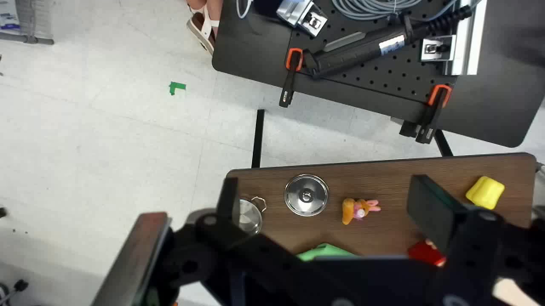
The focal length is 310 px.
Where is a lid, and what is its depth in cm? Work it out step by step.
Pixel: (305, 192)
Opposite edges: (284, 190), (327, 199)
Size in the image = √((327 − 284)² + (199 − 190)²) = 44 px
Real size ≈ 9.5 cm
Depth = focal length × real size ÷ size in the image = 310 × 9.5 ÷ 44 = 66.9 cm
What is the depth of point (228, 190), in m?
0.14
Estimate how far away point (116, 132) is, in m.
1.49
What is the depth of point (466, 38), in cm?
53.9
